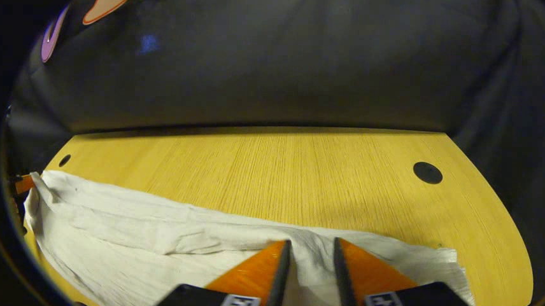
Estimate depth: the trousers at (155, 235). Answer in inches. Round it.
About 7 inches.

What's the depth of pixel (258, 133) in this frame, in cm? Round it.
About 37 centimetres.

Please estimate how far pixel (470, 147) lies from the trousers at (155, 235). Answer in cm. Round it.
About 65 centimetres.

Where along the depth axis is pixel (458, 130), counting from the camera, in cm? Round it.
About 32 centimetres.

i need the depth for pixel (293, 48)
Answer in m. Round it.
About 0.25 metres.

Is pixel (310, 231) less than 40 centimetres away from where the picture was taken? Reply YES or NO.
YES.

